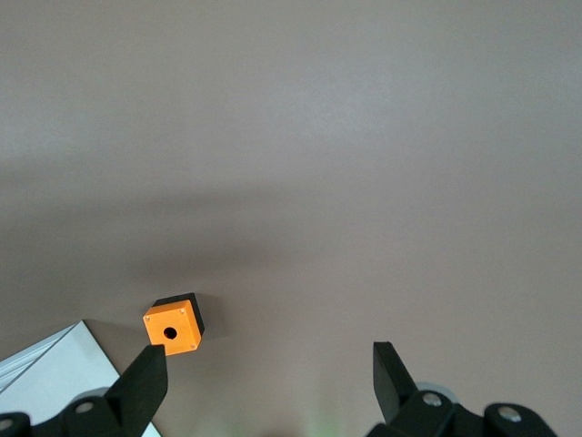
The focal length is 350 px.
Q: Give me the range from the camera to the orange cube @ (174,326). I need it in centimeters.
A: 57.3 cm.
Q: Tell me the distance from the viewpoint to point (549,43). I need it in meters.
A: 0.552 m.
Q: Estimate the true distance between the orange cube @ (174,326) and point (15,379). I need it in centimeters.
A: 20.9 cm.
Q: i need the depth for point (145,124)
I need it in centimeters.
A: 56.5 cm.
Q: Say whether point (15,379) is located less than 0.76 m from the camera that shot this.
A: Yep.
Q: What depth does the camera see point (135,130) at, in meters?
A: 0.567 m.
